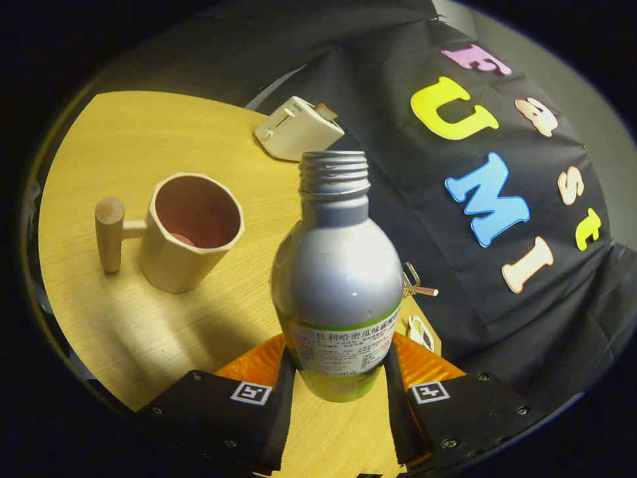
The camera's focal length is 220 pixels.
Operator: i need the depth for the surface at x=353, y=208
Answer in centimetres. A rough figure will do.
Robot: 8 centimetres
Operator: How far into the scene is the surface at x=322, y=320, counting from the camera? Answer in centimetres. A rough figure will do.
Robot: 7 centimetres
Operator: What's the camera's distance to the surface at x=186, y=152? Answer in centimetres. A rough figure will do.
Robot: 31 centimetres
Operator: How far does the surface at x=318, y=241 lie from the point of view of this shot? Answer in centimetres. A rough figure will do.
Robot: 8 centimetres
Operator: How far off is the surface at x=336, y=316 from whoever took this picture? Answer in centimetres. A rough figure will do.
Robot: 7 centimetres
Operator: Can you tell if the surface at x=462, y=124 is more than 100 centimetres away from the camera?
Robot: nope
